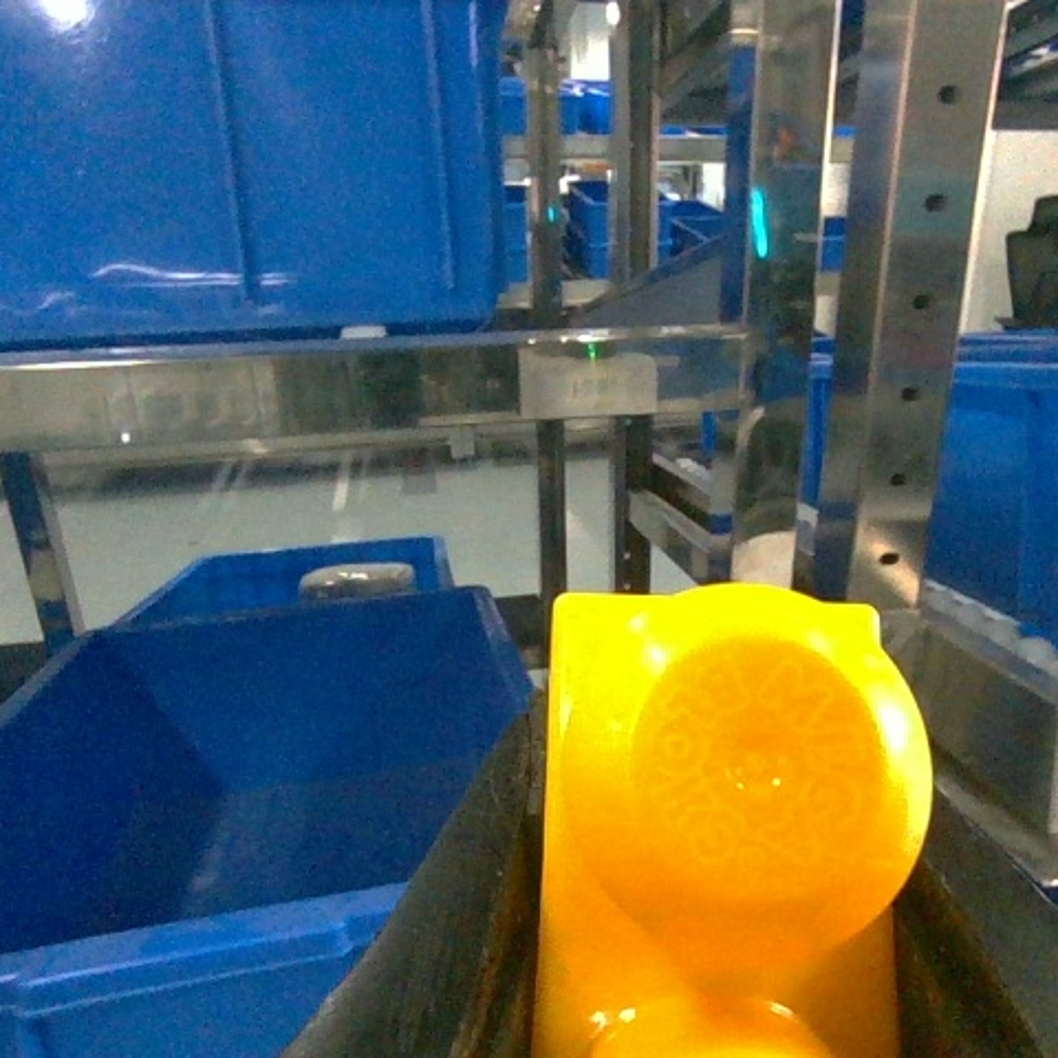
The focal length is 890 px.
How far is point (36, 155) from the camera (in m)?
0.386
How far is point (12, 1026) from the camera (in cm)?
34.2
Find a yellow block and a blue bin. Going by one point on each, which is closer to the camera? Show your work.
Yellow block: pixel (737, 825), depth ~ 6.4 cm
Blue bin: pixel (164, 849), depth ~ 74.4 cm
Comparison: 6.4 < 74.4
Answer: yellow block
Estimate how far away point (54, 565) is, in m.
1.141
